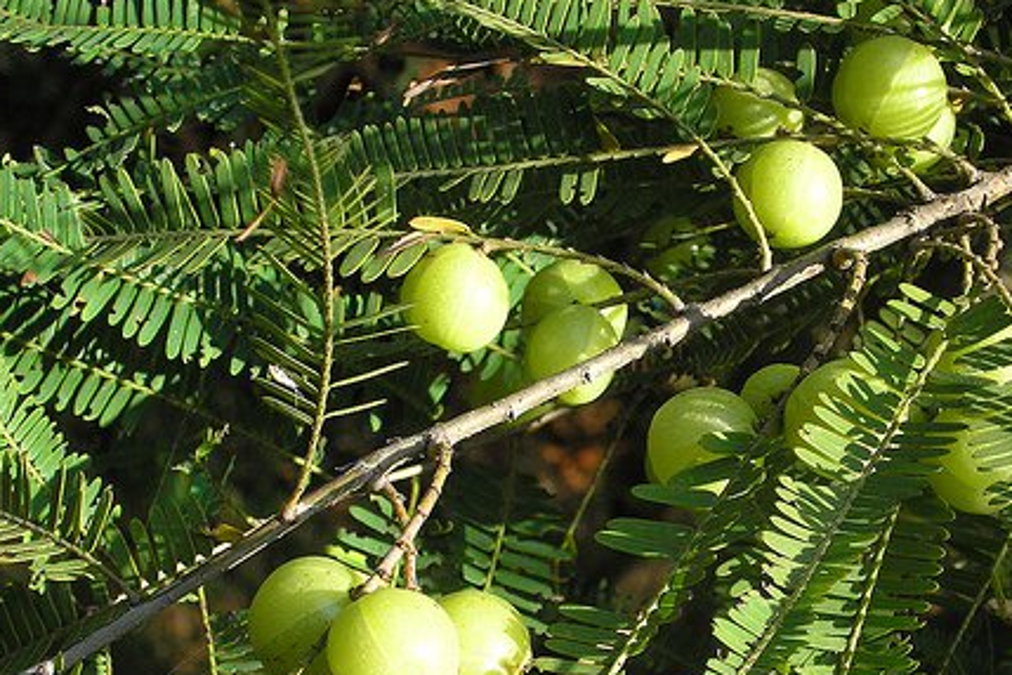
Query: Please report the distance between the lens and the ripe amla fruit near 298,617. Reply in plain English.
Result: About 48.1cm.
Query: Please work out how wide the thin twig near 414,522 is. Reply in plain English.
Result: 0.4cm or so.
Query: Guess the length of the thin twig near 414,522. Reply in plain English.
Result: Roughly 4.2cm at its longest.
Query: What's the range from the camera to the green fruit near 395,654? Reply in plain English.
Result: The camera is 45.4cm from the green fruit near 395,654.
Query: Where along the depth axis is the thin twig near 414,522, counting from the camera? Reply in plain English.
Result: 48.1cm, roughly.
